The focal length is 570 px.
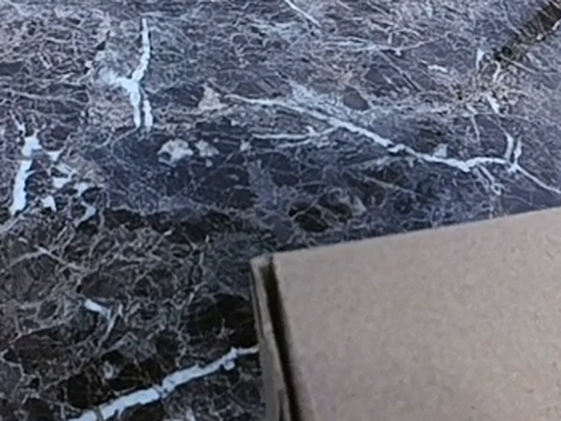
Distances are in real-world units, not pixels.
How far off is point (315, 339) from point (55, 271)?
16.7cm

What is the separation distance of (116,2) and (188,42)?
0.047m

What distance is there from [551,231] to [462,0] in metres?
0.371

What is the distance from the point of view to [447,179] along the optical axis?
31.5 cm

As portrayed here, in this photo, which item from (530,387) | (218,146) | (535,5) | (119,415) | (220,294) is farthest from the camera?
(535,5)

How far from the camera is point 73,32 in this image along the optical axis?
0.875ft

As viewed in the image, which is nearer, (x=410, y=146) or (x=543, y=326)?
(x=543, y=326)

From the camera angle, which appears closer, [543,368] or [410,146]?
[543,368]

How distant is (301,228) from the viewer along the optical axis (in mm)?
265

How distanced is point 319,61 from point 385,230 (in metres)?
0.106

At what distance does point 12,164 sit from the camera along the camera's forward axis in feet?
0.743

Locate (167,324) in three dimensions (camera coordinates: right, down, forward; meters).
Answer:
(-0.046, 0.046, 0.223)

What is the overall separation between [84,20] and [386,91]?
6.93 inches

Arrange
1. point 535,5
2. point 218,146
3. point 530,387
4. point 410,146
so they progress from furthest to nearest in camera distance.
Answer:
point 535,5 → point 410,146 → point 218,146 → point 530,387

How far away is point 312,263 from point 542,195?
0.302 metres

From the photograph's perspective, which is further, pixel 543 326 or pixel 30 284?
pixel 30 284

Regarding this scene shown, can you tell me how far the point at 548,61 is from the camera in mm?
420

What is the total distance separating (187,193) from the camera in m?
0.251

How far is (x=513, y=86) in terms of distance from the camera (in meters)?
0.382

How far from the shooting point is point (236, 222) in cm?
25.4

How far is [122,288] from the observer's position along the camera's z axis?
8.76 inches

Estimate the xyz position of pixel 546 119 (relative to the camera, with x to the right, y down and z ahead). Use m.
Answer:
(0.196, -0.067, 0.382)

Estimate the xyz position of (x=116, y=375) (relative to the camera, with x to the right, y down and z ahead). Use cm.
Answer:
(-6.3, 6.3, 20.6)
